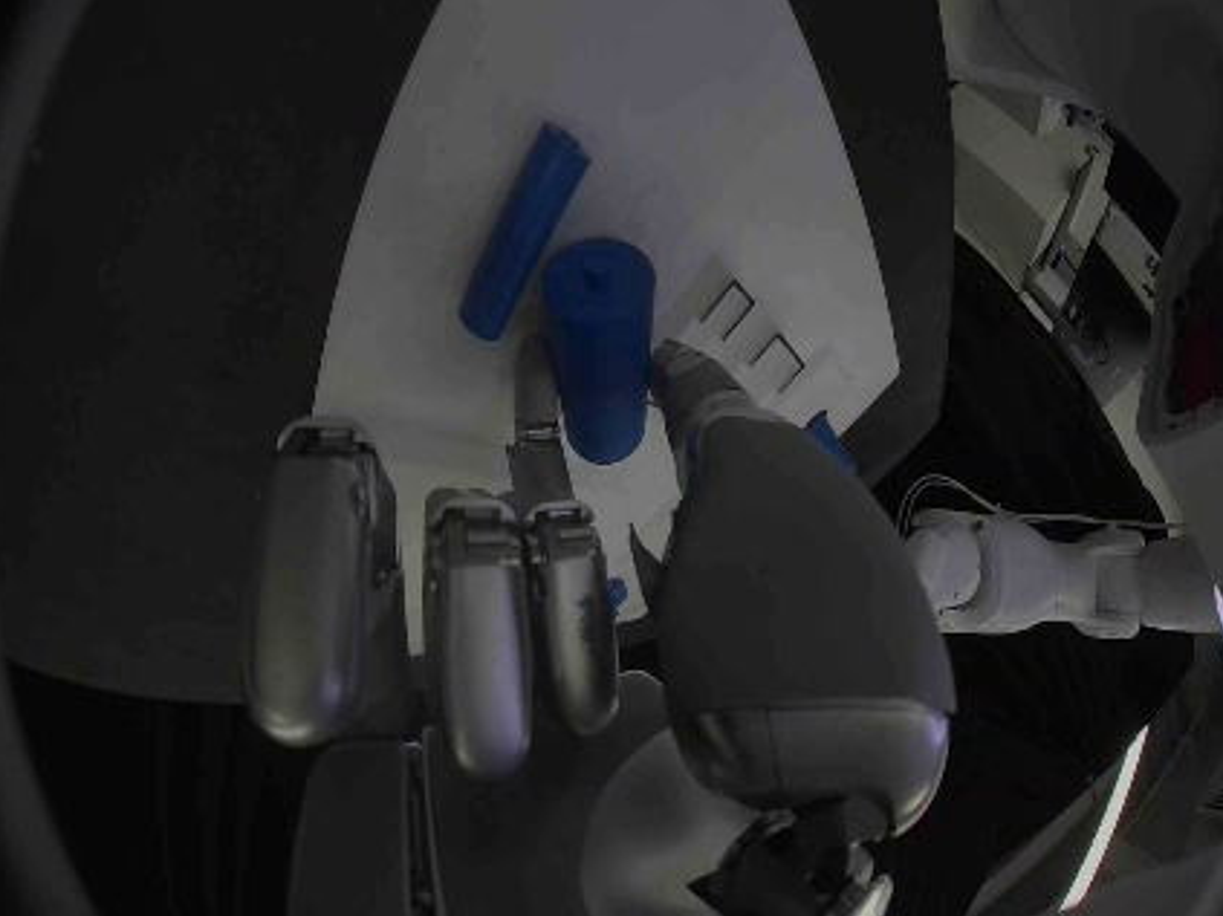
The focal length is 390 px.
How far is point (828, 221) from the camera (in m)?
0.155
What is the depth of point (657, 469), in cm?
23.4
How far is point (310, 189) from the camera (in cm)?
7.0
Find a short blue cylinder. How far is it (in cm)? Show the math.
Location: (556, 166)
Endpoints: (473, 330), (570, 137)
Apparent size = sqrt((570 - 473)**2 + (330 - 137)**2) = 216 px
Actual size ~ 5.0 cm
Depth = focal length * actual size / apparent size = 390 * 5.0 / 216 = 9.0 cm
